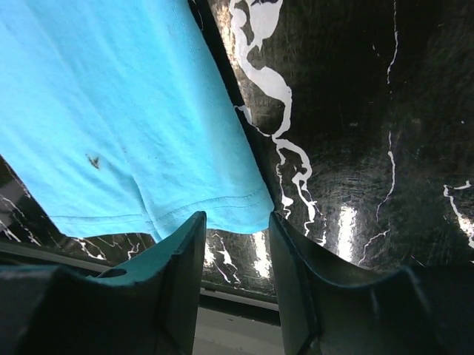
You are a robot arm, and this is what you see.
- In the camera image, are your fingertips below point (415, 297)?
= Nope
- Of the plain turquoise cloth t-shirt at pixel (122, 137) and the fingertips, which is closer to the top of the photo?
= The plain turquoise cloth t-shirt at pixel (122, 137)
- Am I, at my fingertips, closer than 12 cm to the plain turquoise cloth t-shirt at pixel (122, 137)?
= Yep
